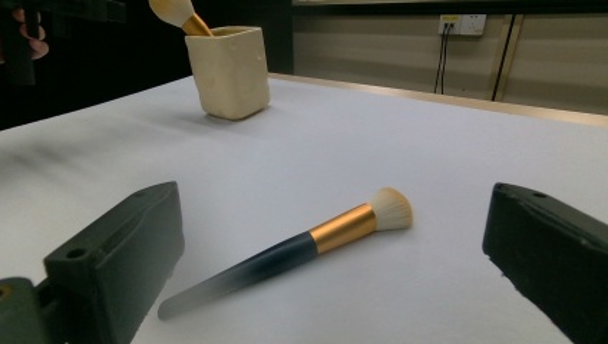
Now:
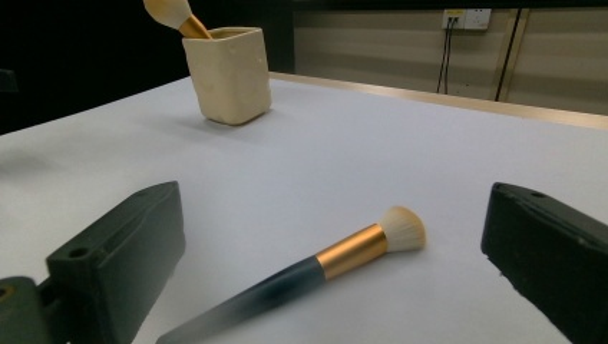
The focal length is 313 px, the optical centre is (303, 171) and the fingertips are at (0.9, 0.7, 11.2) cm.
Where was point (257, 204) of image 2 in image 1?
[254, 190]
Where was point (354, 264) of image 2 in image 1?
[345, 240]
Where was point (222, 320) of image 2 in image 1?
[218, 289]
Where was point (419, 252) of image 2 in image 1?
[406, 231]
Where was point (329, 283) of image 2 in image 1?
[320, 257]
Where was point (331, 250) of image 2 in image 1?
[324, 226]
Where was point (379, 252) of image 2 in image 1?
[368, 230]
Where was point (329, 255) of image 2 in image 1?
[321, 231]
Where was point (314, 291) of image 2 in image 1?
[306, 264]
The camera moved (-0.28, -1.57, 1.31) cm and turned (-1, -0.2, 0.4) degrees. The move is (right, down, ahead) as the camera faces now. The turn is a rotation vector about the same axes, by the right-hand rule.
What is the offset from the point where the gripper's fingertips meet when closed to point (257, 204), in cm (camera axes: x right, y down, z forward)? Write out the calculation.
Same point in image 1: (254, 190)
Lens distortion: small
With the camera's turn undone = (254, 190) rotated by (1, 0.2, -0.4) degrees = (255, 185)
Parallax in y = 185 - 204 = -19 px
Pixels from centre = 185 - 171 = 14 px
Depth = (focal length * move down - pixels from centre * move ahead) / parallax = (313 * (-1.57) - 14 * 1.31) / (-19) = (-491.41 - 18.34) / (-19) = -509.75 / (-19) = 26.8 cm
Right of the camera = (x - centre x) * depth / focal length = (257 - 303) * 26.8 / 313 = -3.9 cm
Down from the camera = (y - centre y) * depth / focal length = (204 - 171) * 26.8 / 313 = 2.8 cm
Offset = (right, down, depth) - fingertips = (-3.9, 2.8, 26.8) - (0.9, 0.7, 11.2) = (-4.8, 2.1, 15.6) cm
If I closed now, would that point be between the fingertips? no
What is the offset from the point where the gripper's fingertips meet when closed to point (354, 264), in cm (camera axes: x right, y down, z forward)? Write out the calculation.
Same point in image 1: (345, 240)
Lens distortion: small
With the camera's turn undone = (345, 240) rotated by (1, 0.2, -0.4) degrees = (346, 234)
Parallax in y = 234 - 264 = -30 px
Pixels from centre = 234 - 171 = 63 px
Depth = (focal length * move down - pixels from centre * move ahead) / parallax = (313 * (-1.57) - 63 * 1.31) / (-30) = (-491.41 - 82.53) / (-30) = -573.94 / (-30) = 19.1 cm
Right of the camera = (x - centre x) * depth / focal length = (354 - 303) * 19.1 / 313 = 3.1 cm
Down from the camera = (y - centre y) * depth / focal length = (264 - 171) * 19.1 / 313 = 5.7 cm
Offset = (right, down, depth) - fingertips = (3.1, 5.7, 19.1) - (0.9, 0.7, 11.2) = (2.2, 5.0, 7.9) cm
If I closed now, would that point be between the fingertips? no
